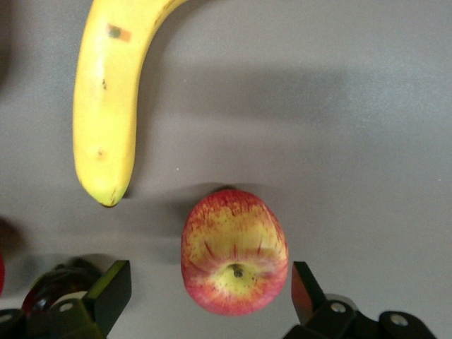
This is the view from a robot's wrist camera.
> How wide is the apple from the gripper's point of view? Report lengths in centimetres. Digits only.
6.3
